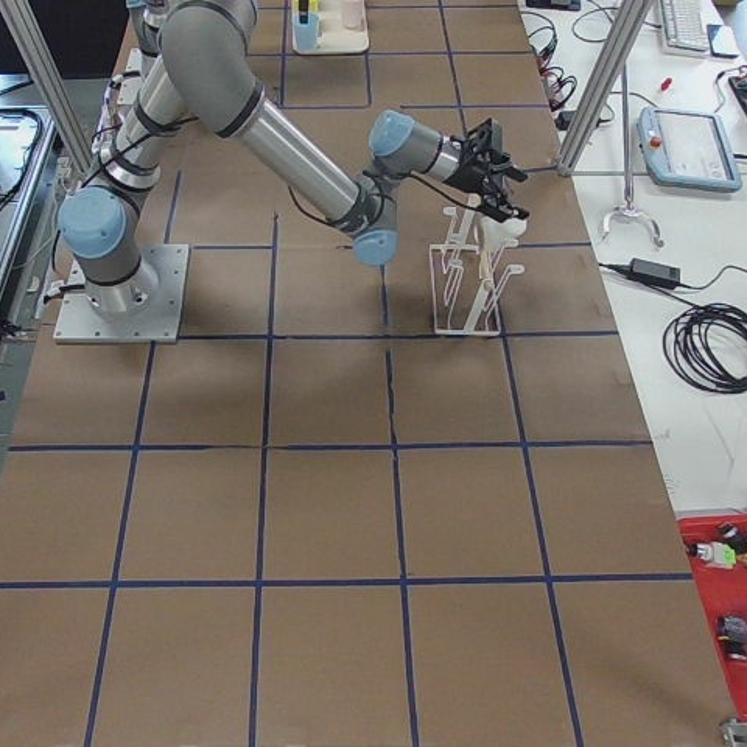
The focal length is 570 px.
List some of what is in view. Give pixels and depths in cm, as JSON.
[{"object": "coiled black cable", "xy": [716, 347], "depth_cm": 124.0}, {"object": "aluminium frame post", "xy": [623, 33], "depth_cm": 110.5}, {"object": "blue teach pendant tablet", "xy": [690, 150], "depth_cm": 152.3}, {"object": "white keyboard", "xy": [685, 33], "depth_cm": 176.5}]
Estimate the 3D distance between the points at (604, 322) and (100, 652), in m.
1.111
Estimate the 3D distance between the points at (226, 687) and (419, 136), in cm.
93.6
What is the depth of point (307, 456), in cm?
105.5
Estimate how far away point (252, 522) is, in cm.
99.5
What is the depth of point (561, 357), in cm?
114.9
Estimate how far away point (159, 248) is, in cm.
128.5
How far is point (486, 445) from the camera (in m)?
1.059
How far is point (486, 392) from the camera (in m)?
1.117
